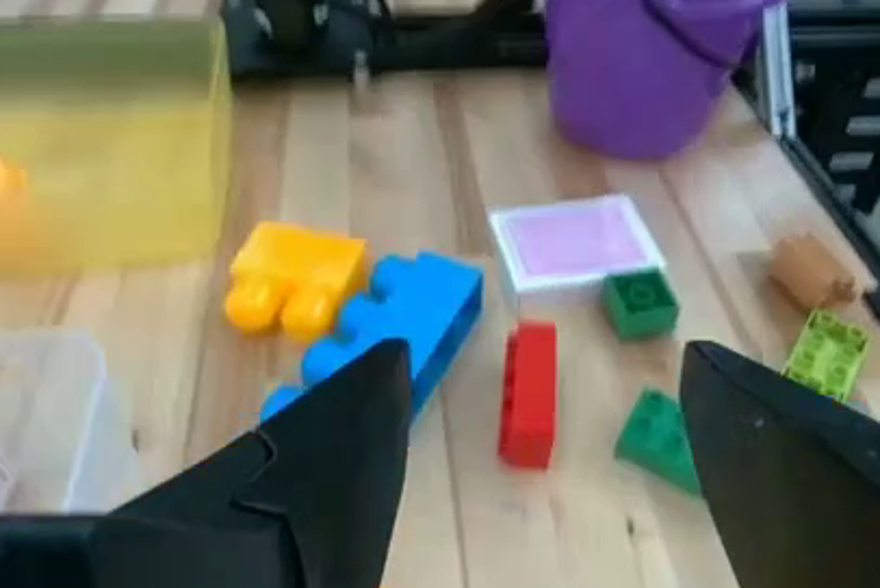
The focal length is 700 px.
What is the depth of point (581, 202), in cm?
44.2
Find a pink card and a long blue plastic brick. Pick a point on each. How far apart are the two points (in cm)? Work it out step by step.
Pink card: pixel (568, 244), depth: about 41.5 cm
Long blue plastic brick: pixel (421, 304), depth: about 36.0 cm
Gap in the image plane: about 8.8 cm
Depth gap = 41.5 - 36.0 = 5.5 cm
Distance = sqrt(gap in the image plane^2 + depth gap^2) = sqrt(8.8^2 + 5.5^2) = 10.4 cm
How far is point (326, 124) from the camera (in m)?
0.53
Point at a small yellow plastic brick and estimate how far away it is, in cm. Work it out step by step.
Pixel: (300, 265)
Edge pixels: (229, 271), (354, 291)
Size in pixels = sqrt((354 - 229)^2 + (291 - 271)^2) = 127 px
Real size: about 6.8 cm
Distance from the camera = focal length * real size / size in pixels = 700 * 6.8 / 127 = 37.5 cm
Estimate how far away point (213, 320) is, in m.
0.39
